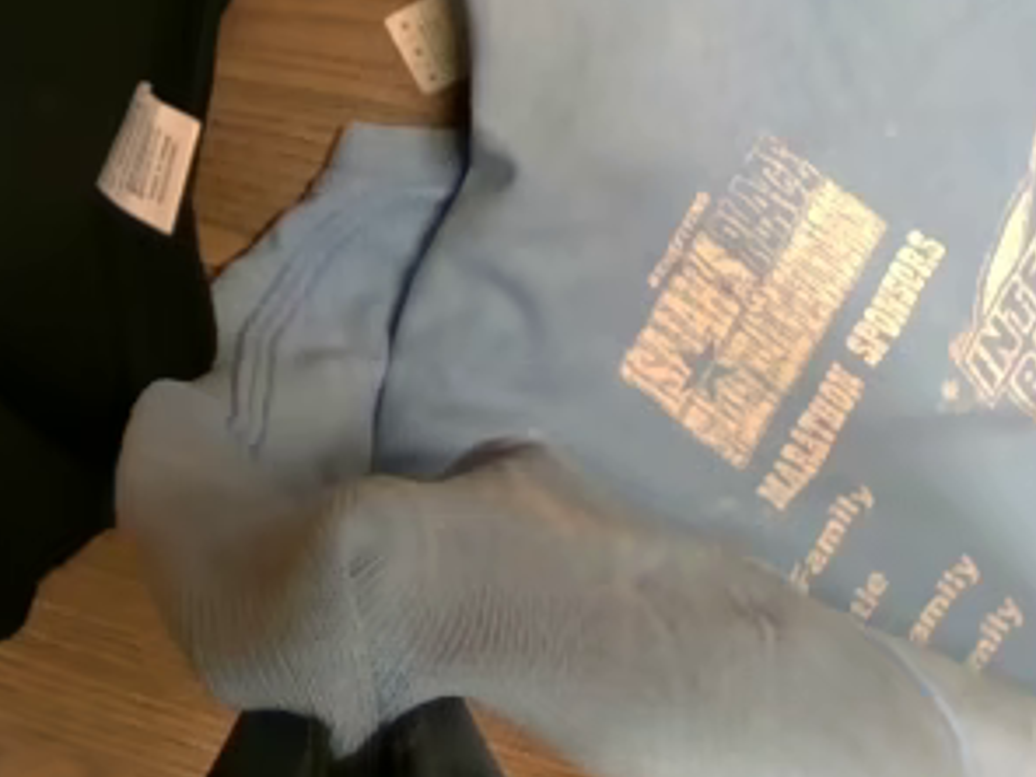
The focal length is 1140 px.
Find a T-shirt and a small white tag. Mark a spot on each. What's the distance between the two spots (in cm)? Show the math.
T-shirt: pixel (946, 264), depth ≈ 35.5 cm
Small white tag: pixel (145, 166), depth ≈ 25.0 cm
Gap across the image ≈ 23.2 cm
Depth gap = 35.5 − 25.0 = 10.5 cm
Total distance = √(gap across the image² + depth gap²) = √(23.2² + 10.5²) = 25.5 cm
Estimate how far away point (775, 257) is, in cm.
35.1
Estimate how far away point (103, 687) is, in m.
0.329
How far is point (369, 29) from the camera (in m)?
0.341
